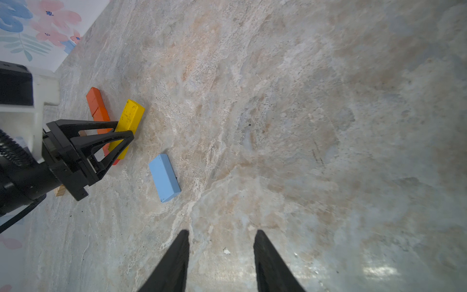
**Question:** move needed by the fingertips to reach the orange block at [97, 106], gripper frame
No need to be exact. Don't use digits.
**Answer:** left: twenty-seven centimetres; up: zero centimetres; forward: twenty-eight centimetres

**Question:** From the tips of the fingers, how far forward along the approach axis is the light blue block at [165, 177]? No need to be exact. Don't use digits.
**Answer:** thirteen centimetres

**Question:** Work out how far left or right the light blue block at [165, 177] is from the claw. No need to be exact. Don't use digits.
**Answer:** left: eight centimetres

